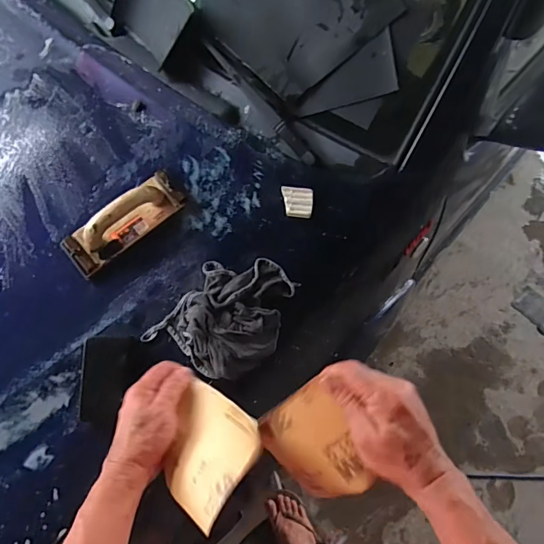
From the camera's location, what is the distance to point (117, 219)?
74.3 cm

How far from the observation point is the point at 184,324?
2.387 feet

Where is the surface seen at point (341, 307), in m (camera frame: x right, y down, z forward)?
(0.141, 0.071, 0.889)

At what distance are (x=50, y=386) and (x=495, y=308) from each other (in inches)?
86.70

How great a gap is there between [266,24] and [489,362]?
1.887m

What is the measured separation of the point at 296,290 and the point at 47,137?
23.09 inches

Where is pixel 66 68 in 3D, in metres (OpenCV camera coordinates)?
(-0.442, -0.437, 0.946)

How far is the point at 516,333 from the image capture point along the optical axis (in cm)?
222.9

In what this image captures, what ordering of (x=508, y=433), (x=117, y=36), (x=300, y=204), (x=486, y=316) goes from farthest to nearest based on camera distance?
(x=486, y=316) → (x=508, y=433) → (x=117, y=36) → (x=300, y=204)

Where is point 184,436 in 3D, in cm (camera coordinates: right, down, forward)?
(-9.6, 18.1, 48.5)

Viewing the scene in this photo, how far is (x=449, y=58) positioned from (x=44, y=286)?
33.07 inches

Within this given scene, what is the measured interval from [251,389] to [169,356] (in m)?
0.150

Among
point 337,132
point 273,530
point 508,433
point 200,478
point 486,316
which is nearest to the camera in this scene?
point 200,478

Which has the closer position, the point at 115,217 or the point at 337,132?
the point at 115,217

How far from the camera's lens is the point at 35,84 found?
934mm

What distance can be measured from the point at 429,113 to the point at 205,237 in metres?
0.481

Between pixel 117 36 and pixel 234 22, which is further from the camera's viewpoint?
pixel 117 36

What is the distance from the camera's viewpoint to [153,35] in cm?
98.7

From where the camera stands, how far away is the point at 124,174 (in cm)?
83.8

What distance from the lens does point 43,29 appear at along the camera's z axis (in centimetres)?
99.2

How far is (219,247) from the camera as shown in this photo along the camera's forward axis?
30.98 inches

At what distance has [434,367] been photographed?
2.034 m

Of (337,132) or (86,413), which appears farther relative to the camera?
(337,132)
